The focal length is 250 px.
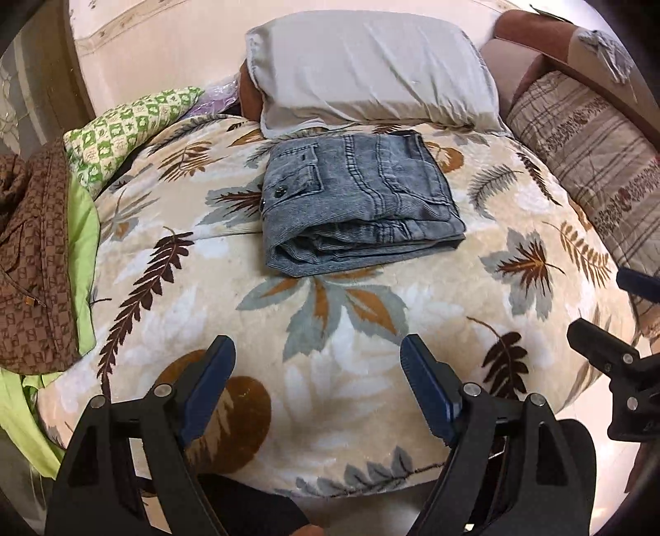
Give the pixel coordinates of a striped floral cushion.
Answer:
(594, 153)

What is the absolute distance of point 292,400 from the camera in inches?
7.00

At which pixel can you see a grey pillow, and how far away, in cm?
(371, 66), 41.6 cm

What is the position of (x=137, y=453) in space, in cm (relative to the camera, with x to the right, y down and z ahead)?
(-17.0, 17.3, 14.7)

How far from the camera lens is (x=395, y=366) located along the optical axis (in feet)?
0.619

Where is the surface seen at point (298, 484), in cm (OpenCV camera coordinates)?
(-1.6, 17.0, 14.9)

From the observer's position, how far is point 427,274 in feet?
0.799

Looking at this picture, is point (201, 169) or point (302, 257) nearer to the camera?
point (302, 257)

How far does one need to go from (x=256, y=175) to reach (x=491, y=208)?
373mm

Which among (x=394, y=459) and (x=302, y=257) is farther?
(x=302, y=257)

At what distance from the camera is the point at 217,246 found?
0.921 feet

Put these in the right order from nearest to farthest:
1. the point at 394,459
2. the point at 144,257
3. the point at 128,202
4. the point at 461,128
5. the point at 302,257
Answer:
1. the point at 394,459
2. the point at 302,257
3. the point at 144,257
4. the point at 128,202
5. the point at 461,128

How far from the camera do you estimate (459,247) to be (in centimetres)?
26.7

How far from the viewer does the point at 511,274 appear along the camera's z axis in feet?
0.778

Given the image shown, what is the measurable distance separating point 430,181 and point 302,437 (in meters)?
0.275

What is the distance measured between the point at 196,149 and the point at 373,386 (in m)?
0.527

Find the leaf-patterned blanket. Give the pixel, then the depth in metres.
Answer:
[330, 371], 0.190 metres

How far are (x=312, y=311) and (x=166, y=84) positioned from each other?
102.2 centimetres

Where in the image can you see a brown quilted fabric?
(33, 264)

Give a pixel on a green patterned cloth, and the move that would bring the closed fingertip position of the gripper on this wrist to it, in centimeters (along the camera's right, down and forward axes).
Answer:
(124, 132), offset (-43.8, -34.7, 25.6)

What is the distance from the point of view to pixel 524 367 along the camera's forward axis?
0.562ft

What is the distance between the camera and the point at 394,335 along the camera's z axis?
8.08 inches
